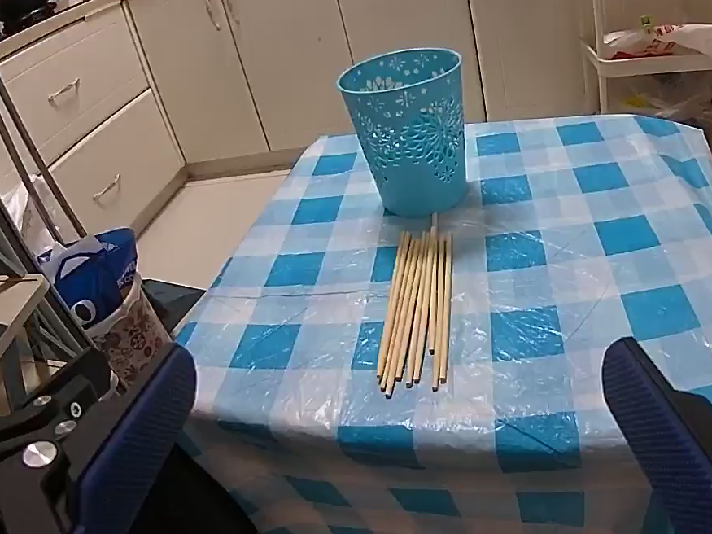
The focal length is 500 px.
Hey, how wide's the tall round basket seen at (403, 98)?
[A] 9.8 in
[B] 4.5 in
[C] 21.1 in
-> B
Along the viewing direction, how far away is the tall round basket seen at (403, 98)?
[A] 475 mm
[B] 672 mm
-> A
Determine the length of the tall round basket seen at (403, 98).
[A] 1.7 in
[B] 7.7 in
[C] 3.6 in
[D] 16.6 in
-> B
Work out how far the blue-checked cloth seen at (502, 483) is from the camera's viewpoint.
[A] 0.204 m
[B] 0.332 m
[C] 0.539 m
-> B
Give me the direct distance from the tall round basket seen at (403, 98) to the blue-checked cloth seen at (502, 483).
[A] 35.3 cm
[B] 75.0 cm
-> A
